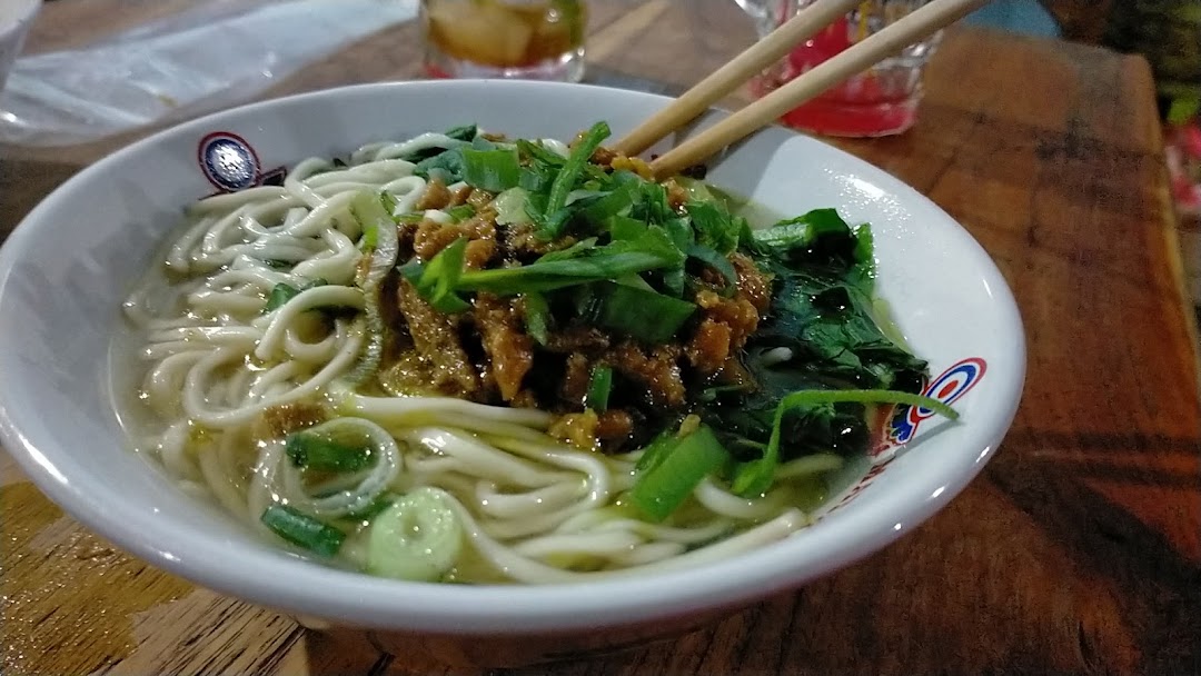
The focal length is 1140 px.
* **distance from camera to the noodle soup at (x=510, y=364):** 0.20 m
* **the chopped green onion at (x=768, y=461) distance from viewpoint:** 0.19 m
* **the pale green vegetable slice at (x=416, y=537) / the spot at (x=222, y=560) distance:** 0.04 m
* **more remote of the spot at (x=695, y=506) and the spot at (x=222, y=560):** The spot at (x=695, y=506)
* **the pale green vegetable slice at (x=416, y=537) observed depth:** 0.18 m
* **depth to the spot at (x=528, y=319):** 0.20 m
